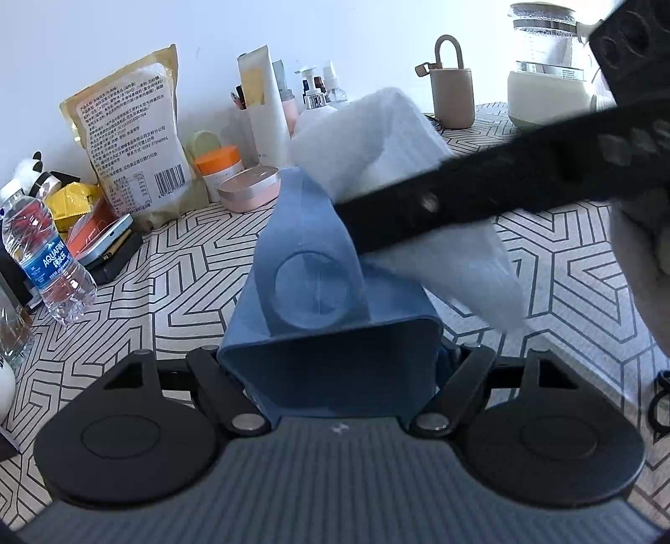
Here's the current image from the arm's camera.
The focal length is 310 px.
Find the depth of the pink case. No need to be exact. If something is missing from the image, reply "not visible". 33cm
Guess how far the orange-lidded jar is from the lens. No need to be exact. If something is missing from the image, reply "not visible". 36cm
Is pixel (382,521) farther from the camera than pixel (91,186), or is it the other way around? pixel (91,186)
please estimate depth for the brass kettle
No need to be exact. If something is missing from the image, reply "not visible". not visible
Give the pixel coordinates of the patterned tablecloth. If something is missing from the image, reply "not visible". (565,272)
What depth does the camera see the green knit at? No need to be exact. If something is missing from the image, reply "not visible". not visible
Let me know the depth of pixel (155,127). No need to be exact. 30cm
